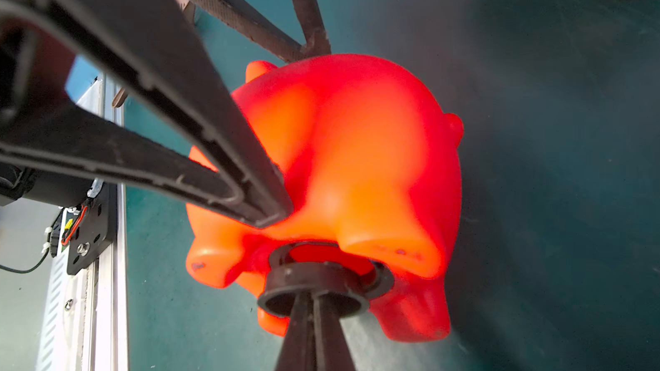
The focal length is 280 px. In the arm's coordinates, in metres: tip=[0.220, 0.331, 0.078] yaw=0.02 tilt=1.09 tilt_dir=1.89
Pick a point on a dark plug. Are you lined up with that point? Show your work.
Dark plug: at (318, 292)
Going straight down, the gripper lands at: (370, 318)
Offset right in the picture ≈ 0.008 m (measured parallel to the ground, though from here the point appears left of the landing spot)
Offset up in the picture ≈ 0.004 m
Picture right, in the arm's axes = (cos(yaw), sin(yaw)) = (cos(0.02), sin(0.02)) = (1.000, 0.020)
Picture up, in the arm's axes = (-sin(yaw), cos(yaw)) = (-0.020, 1.000)
Move = offset right × picture right + offset up × picture up = 0.008 × (1.000, 0.020) + 0.004 × (-0.020, 1.000) = (0.008, 0.004) m
Goal = tip + move = (0.220, 0.331) + (0.008, 0.004) = (0.228, 0.335) m
Length of the move = √(0.008² + 0.004²) = 0.009 m
Lined up (within 0.02 m)? 0.009 < 0.02, so yes
